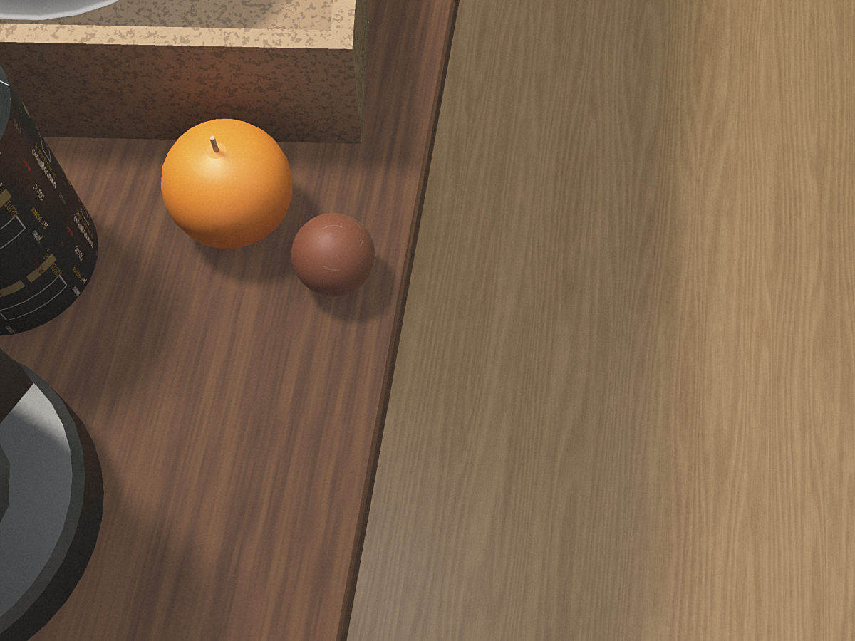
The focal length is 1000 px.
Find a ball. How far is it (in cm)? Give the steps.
Location: (333, 255)
Endpoints: (291, 254), (375, 254)
Apparent span = 375 - 291 = 84 px
Physical span ≈ 3.9 cm
Distance = focal length * physical span / apparent span = 1000 * 3.9 / 84 = 46.4 cm
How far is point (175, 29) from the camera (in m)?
0.460
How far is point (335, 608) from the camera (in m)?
0.426
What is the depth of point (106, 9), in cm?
55.7
